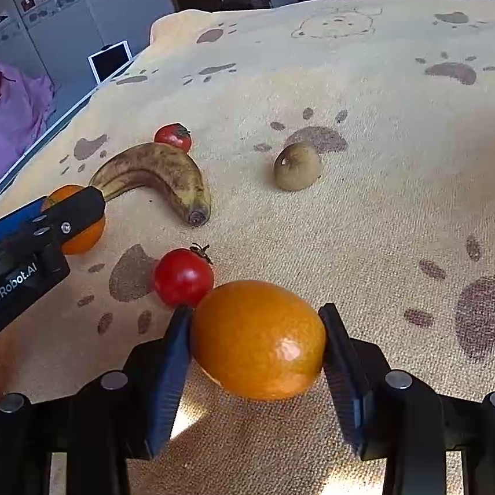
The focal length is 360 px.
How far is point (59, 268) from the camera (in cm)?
11.3
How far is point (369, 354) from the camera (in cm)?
9.0
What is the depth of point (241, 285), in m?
0.11
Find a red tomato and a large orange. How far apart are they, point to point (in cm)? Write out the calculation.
Red tomato: pixel (184, 277), depth ≈ 16.2 cm
Large orange: pixel (258, 340), depth ≈ 9.7 cm
Gap in the image plane ≈ 3.4 cm
Depth gap = 16.2 - 9.7 = 6.5 cm
Total distance = sqrt(gap in the image plane^2 + depth gap^2) = sqrt(3.4^2 + 6.5^2) = 7.3 cm
